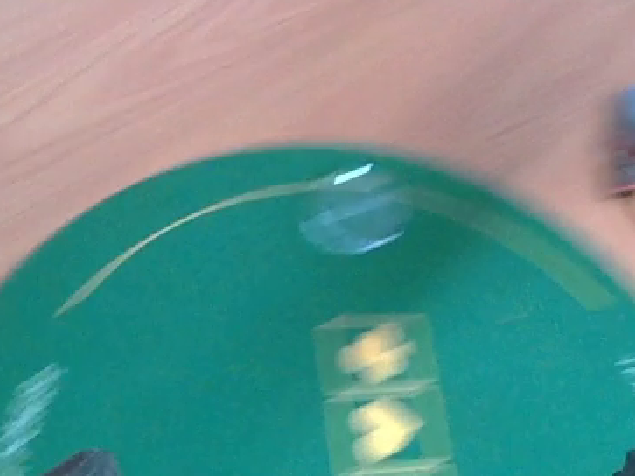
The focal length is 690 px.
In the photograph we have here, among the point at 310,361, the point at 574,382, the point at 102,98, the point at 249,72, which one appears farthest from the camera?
the point at 249,72

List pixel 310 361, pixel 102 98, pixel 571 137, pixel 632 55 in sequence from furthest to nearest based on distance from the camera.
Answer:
pixel 632 55 → pixel 571 137 → pixel 102 98 → pixel 310 361

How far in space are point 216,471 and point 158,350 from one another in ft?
0.237

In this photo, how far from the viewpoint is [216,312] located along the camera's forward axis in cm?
39.6

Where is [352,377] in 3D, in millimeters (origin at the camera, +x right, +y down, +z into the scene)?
(20, 80, 393)

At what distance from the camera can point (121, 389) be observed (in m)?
0.361

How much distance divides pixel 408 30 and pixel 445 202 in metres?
0.177

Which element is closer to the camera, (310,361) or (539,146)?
(310,361)

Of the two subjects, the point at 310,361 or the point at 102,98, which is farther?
the point at 102,98

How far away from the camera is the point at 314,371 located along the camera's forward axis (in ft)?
1.278

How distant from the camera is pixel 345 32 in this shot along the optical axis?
1.815ft

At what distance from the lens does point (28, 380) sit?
353mm

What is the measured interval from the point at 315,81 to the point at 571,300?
244 millimetres

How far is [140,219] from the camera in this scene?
0.418m

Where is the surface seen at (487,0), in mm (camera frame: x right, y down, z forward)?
(157, -219, 623)

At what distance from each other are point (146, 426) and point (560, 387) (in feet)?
0.816

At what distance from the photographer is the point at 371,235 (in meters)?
0.441

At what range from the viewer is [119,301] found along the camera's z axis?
0.387m

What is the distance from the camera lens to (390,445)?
376 millimetres

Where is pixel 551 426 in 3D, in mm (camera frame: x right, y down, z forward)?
(142, 114, 404)

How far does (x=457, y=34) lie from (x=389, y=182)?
18.9 cm

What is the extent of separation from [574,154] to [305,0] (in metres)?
0.252

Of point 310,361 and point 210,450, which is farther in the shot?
point 310,361
